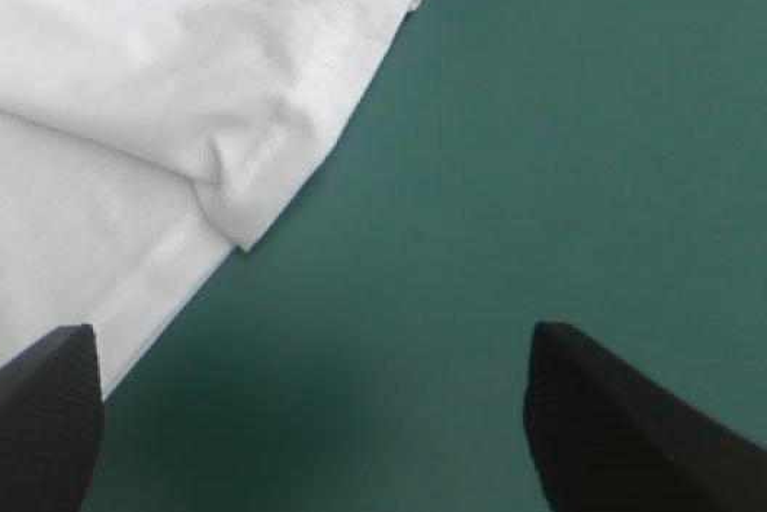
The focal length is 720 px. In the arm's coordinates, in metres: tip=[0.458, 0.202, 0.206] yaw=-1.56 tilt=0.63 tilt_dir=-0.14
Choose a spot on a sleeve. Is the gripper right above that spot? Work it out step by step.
Sleeve: at (161, 16)
Where the gripper would land: (262, 376)
Gap right in the picture: about -0.040 m
Gap up in the picture: about 0.123 m
Picture right, in the arm's axes = (cos(yaw), sin(yaw)) = (cos(-1.56), sin(-1.56)) = (0.011, -1.000)
Picture up, in the arm's axes = (-sin(yaw), cos(yaw)) = (1.000, 0.011)
Move = gap right * picture right + gap up * picture up = -0.040 * (0.011, -1.000) + 0.123 * (1.000, 0.011) = (0.123, 0.041) m
Goal = tip + move = (0.458, 0.202) + (0.123, 0.041) = (0.581, 0.243) m
Distance to move = sqrt(0.123^2 + 0.041^2) = 0.130 m
Lined up (within 0.02 m)? 0.130 >= 0.02, so no
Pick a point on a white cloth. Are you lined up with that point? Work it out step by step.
White cloth: at (100, 67)
Where the gripper would land: (262, 376)
Gap right in the picture: about -0.060 m
Gap up in the picture: about 0.103 m
Picture right, in the arm's axes = (cos(yaw), sin(yaw)) = (cos(-1.56), sin(-1.56)) = (0.011, -1.000)
Picture up, in the arm's axes = (-sin(yaw), cos(yaw)) = (1.000, 0.011)
Move = gap right * picture right + gap up * picture up = -0.060 * (0.011, -1.000) + 0.103 * (1.000, 0.011) = (0.102, 0.061) m
Goal = tip + move = (0.458, 0.202) + (0.102, 0.061) = (0.560, 0.263) m
Distance to move = sqrt(0.102^2 + 0.061^2) = 0.119 m
Lined up (within 0.02 m)? 0.119 >= 0.02, so no
